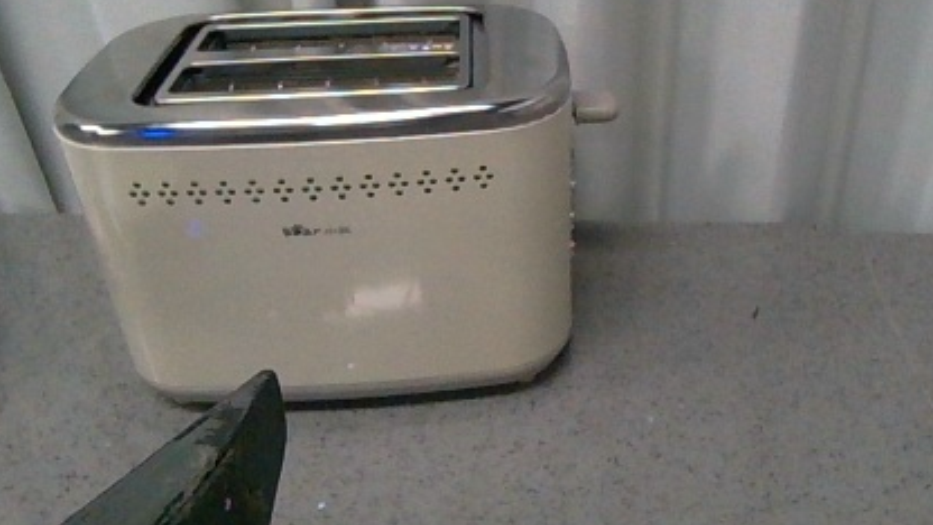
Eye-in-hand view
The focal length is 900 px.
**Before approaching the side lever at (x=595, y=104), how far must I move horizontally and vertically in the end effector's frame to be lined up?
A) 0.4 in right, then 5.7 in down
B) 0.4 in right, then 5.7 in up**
A

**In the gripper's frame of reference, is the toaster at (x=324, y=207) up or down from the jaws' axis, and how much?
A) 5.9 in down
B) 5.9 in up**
A

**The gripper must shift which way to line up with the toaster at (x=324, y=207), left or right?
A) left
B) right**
A

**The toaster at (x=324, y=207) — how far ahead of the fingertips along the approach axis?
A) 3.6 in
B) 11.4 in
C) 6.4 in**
B

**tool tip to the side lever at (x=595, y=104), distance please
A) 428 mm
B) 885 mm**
A

